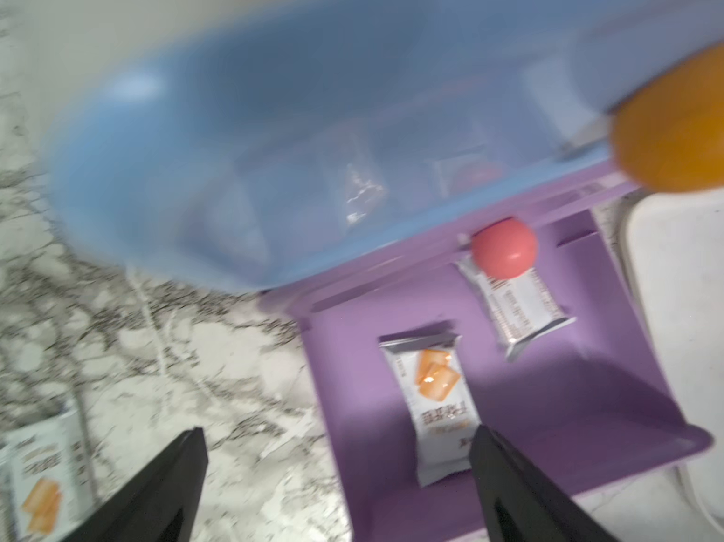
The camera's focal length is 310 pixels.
The Euclidean distance from the gripper fingertips to the packet located at (421, 358) is 13.1 cm.
Measured sideways from the fingers, the position of the pulled-out purple plastic bottom drawer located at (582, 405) is 17.3 cm to the right.
